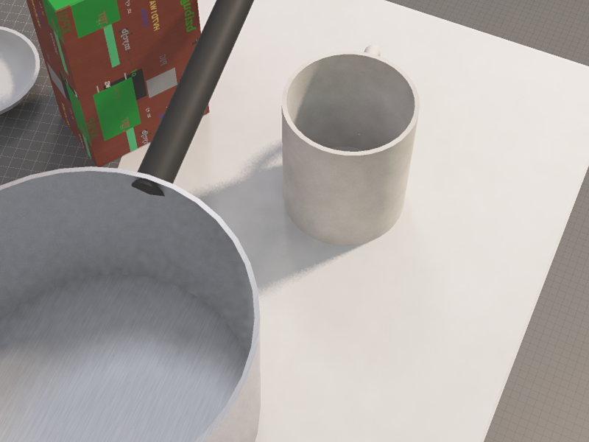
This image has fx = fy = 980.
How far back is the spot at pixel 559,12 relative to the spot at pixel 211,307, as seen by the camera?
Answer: 1152 millimeters
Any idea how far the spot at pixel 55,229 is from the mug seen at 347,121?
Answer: 220 millimeters
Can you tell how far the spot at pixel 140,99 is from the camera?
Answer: 683 millimeters
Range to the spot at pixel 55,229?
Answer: 605 millimeters
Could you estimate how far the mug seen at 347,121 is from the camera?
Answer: 694 millimeters
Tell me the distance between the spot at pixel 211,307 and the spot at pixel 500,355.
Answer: 189 millimeters
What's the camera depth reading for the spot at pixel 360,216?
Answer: 646 millimeters
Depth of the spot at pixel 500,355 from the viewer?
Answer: 627 millimeters
